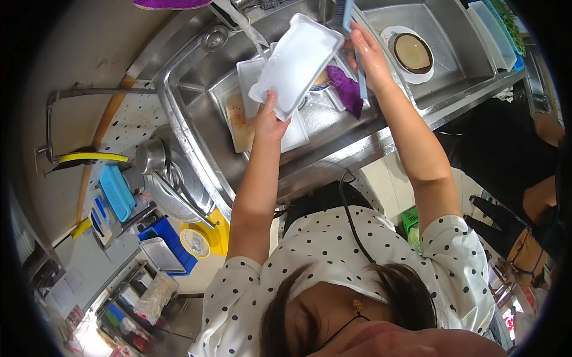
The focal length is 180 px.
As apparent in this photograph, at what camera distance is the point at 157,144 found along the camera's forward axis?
0.551m

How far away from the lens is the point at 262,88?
36.2 centimetres

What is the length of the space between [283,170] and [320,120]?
251mm

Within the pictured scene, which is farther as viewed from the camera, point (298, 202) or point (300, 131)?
point (300, 131)

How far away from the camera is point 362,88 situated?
0.956ft

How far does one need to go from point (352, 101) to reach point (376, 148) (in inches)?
8.64

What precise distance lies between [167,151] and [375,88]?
72.9 centimetres

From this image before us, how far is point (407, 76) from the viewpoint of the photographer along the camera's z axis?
47.5cm

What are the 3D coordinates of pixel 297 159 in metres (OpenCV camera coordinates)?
(0.027, -0.084, 0.691)

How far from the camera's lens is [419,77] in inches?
18.72

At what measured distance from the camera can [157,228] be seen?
103.9 cm

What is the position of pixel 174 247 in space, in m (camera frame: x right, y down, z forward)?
(-0.878, 0.499, 1.122)

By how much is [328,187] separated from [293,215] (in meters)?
0.113

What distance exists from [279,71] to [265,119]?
0.109 m

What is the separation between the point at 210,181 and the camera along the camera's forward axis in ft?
1.582

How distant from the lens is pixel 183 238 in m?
0.970

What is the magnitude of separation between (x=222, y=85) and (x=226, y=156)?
280 millimetres

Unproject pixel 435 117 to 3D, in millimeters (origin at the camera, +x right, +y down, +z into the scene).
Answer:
(398, -176, 359)

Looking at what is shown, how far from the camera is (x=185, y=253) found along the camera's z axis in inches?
47.07
